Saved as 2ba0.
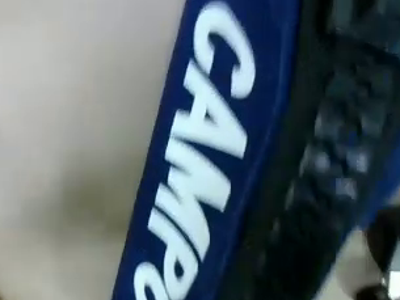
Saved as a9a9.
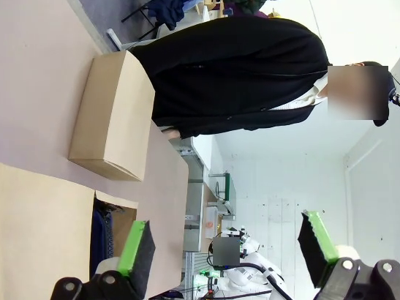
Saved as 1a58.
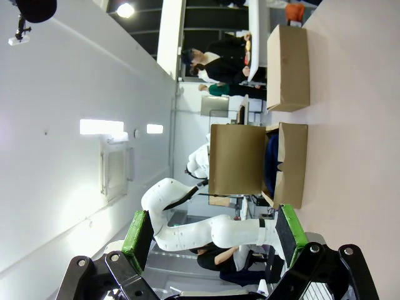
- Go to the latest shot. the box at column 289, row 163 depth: 591 mm
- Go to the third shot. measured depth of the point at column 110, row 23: 2401 mm
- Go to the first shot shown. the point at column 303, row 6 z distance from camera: 98 mm
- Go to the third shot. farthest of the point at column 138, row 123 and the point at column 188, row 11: the point at column 188, row 11
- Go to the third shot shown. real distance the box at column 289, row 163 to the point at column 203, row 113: 4791 mm
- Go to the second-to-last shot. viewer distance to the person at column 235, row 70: 787 mm
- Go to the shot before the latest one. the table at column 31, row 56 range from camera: 365 mm
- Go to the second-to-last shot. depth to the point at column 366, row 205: 2758 mm
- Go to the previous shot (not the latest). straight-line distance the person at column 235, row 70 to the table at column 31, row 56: 582 mm
